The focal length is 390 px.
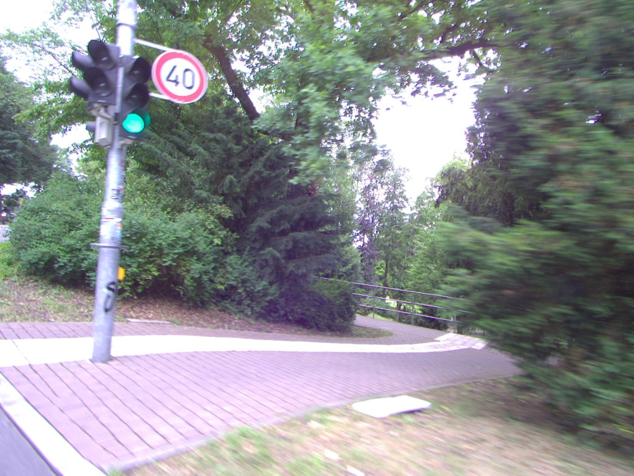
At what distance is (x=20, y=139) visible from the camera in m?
33.8

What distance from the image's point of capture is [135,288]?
773 centimetres

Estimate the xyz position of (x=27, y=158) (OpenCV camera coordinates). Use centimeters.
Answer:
(-2791, -730, 3937)

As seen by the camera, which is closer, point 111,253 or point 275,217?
point 111,253

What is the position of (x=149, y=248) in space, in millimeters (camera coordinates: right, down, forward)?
(-3133, 200, 7492)

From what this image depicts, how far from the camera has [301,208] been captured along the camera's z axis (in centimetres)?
981

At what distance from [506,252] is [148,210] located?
692 centimetres

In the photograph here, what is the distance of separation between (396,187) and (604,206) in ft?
149

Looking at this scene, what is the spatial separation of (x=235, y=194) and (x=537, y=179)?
7.74 m

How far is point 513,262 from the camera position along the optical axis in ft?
9.50

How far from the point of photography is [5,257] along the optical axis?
8395 millimetres

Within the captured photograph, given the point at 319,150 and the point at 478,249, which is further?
the point at 319,150

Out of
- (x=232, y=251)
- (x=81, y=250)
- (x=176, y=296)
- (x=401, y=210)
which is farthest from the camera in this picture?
(x=401, y=210)

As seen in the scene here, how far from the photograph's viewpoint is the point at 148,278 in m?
7.77

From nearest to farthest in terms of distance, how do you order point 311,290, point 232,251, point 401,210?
point 232,251
point 311,290
point 401,210

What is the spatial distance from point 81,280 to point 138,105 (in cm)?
482

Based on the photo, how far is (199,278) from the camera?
8.41 metres

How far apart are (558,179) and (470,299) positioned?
52.2 inches

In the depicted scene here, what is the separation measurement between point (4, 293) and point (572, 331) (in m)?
7.98

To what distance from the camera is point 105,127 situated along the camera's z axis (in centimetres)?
433

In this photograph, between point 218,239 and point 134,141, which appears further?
point 218,239

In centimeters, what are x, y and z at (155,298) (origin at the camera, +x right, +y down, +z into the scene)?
(-330, 121, 814)

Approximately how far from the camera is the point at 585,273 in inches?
117
